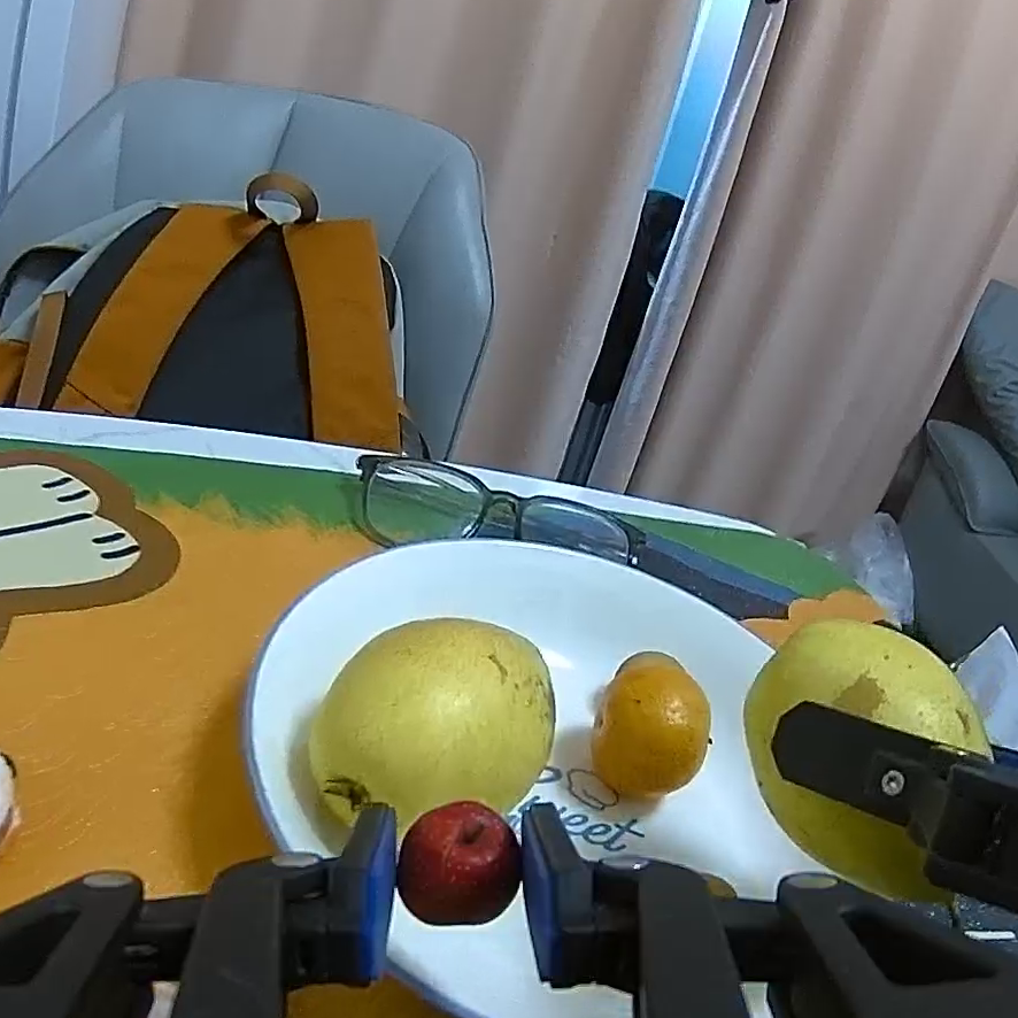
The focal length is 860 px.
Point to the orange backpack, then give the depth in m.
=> (230,315), 0.614 meters
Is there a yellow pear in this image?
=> yes
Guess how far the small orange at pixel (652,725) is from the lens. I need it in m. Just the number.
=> 0.261
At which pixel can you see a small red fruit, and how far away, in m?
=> (460,863), 0.126 meters
